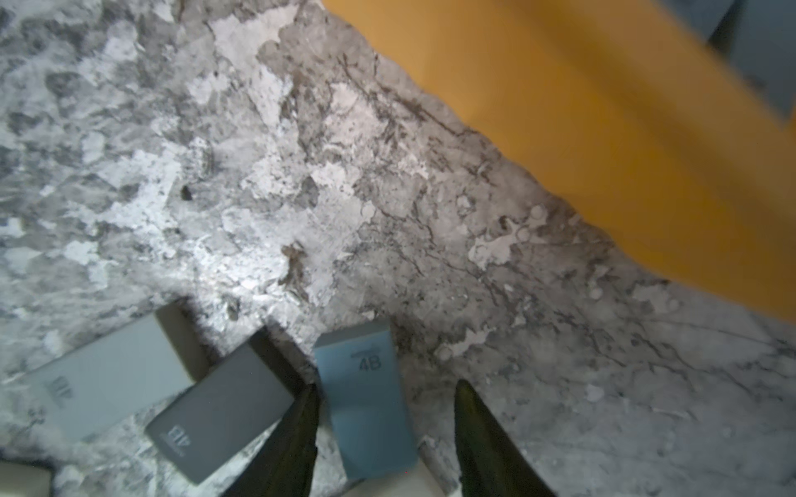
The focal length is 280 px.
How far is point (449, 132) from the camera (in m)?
0.09
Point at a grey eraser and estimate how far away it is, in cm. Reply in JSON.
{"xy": [107, 370], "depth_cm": 8.5}
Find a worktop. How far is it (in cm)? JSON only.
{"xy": [559, 387], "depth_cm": 10.0}
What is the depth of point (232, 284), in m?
0.09
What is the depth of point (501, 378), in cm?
9.9
